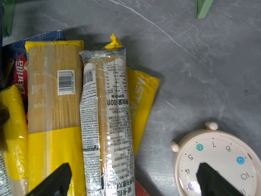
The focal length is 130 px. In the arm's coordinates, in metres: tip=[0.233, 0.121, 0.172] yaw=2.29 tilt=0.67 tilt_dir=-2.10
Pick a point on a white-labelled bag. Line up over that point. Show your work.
White-labelled bag: at (106, 124)
Going straight down, the gripper lands at: (151, 137)
Error right in the picture ≈ -0.056 m
Error up in the picture ≈ 0.026 m
Picture right, in the arm's axes = (cos(yaw), sin(yaw)) = (cos(2.29), sin(2.29)) = (-0.659, 0.752)
Picture up, in the arm's axes = (-sin(yaw), cos(yaw)) = (-0.752, -0.659)
Move = error right × picture right + error up × picture up = -0.056 × (-0.659, 0.752) + 0.026 × (-0.752, -0.659) = (0.017, -0.059) m
Goal = tip + move = (0.233, 0.121) + (0.017, -0.059) = (0.250, 0.062) m
Length of the move = √(0.017² + (-0.059)²) = 0.061 m
Lined up to begin with (within 0.02 m)? 0.061 ≥ 0.02, so no
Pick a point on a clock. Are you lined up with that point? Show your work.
Clock: at (220, 154)
Going straight down, the gripper lands at: (151, 137)
Error right in the picture ≈ 0.106 m
Error up in the picture ≈ -0.017 m
Picture right, in the arm's axes = (cos(yaw), sin(yaw)) = (cos(2.29), sin(2.29)) = (-0.659, 0.752)
Picture up, in the arm's axes = (-sin(yaw), cos(yaw)) = (-0.752, -0.659)
Move = error right × picture right + error up × picture up = 0.106 × (-0.659, 0.752) + (-0.017) × (-0.752, -0.659) = (-0.057, 0.091) m
Goal = tip + move = (0.233, 0.121) + (-0.057, 0.091) = (0.176, 0.212) m
Length of the move = √((-0.057)² + 0.091²) = 0.107 m
Lined up (within 0.02 m)? 0.107 ≥ 0.02, so no
